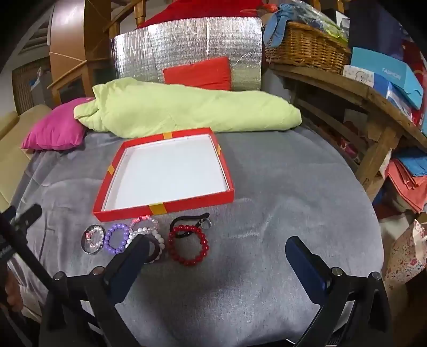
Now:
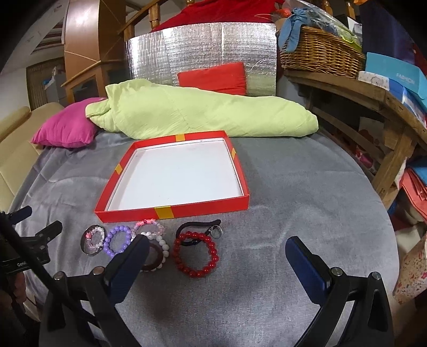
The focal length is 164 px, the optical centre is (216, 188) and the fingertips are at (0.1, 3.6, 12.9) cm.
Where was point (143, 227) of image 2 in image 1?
[139, 224]
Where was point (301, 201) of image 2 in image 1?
[284, 193]
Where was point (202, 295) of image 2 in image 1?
[196, 281]
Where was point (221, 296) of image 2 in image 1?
[214, 281]
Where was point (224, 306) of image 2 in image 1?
[217, 290]
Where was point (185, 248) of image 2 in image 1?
[178, 240]
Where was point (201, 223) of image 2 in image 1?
[191, 217]
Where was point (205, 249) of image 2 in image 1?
[197, 240]
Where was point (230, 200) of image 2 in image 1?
[217, 195]
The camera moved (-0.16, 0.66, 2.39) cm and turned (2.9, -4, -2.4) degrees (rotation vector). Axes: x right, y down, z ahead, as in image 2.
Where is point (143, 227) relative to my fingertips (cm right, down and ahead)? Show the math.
In image 1: (139, 224)
Lens distortion: small
Without the rotation = (139, 224) rotated by (-2.9, 4, 2.4) degrees = (150, 229)
Disparity in x = 150 − 143 = 7 px, too small to triangulate
Depth by eye ≈ 23.9 cm
Right of the camera ≈ -11.7 cm
Down from the camera ≈ 6.4 cm
From the fingertips = (right, down, depth) − fingertips = (-11.7, 6.4, 23.9) − (0.1, 3.6, 12.9) = (-11.8, 2.8, 11.0) cm
Between the fingers? no
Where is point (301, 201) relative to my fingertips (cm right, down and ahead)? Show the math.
In image 1: (284, 193)
Lens distortion: too large to triangulate
Depth by eye ≈ 26.6 cm
Right of the camera ≈ 15.3 cm
Down from the camera ≈ 2.4 cm
From the fingertips = (right, down, depth) − fingertips = (15.3, 2.4, 26.6) − (0.1, 3.6, 12.9) = (15.2, -1.2, 13.7) cm
Between the fingers? no
